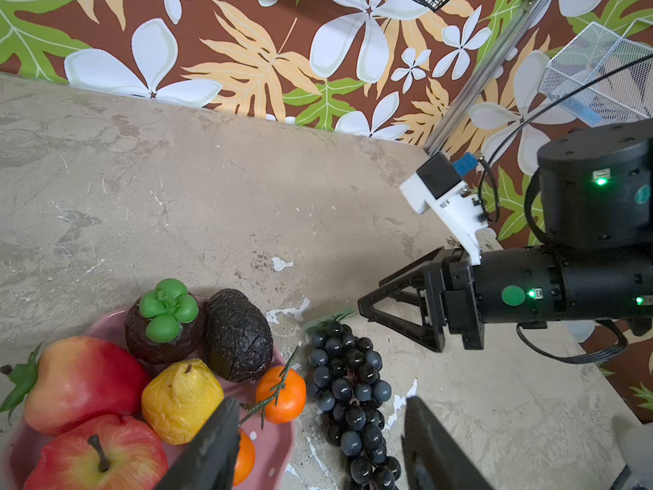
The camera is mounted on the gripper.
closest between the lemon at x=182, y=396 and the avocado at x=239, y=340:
the lemon
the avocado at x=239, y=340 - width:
2 inches
